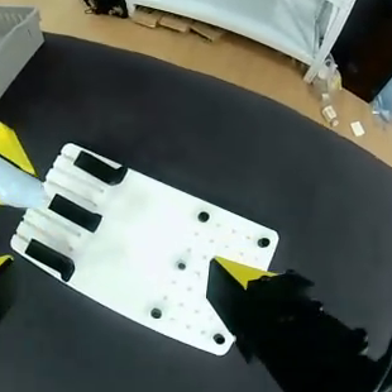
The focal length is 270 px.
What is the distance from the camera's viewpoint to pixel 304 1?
1267mm

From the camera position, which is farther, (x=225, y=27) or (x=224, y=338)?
(x=225, y=27)

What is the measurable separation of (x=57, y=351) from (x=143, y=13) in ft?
5.456

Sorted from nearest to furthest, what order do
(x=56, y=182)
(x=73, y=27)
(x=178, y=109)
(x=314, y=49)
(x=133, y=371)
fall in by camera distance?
(x=133, y=371) < (x=56, y=182) < (x=178, y=109) < (x=314, y=49) < (x=73, y=27)

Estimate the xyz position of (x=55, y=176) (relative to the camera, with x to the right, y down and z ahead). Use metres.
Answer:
(-0.175, -0.023, 0.301)

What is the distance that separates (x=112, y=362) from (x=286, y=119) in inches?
15.49

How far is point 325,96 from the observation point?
1.255 metres

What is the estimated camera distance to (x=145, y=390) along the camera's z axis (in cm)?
25.7

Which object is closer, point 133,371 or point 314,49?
point 133,371

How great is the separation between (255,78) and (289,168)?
1.093 meters

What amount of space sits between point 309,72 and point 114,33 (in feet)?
3.689

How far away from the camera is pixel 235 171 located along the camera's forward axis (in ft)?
1.117

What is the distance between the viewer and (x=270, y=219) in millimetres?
330

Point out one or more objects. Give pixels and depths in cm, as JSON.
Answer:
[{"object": "board", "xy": [161, 252], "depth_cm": 29.8}, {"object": "held case", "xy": [10, 182], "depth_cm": 13.5}]

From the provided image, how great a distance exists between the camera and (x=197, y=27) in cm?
130.0

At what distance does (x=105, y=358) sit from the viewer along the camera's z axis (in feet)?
0.857

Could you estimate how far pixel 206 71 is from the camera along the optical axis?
1.248 metres

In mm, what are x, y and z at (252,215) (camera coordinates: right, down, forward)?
(71, 25, 328)
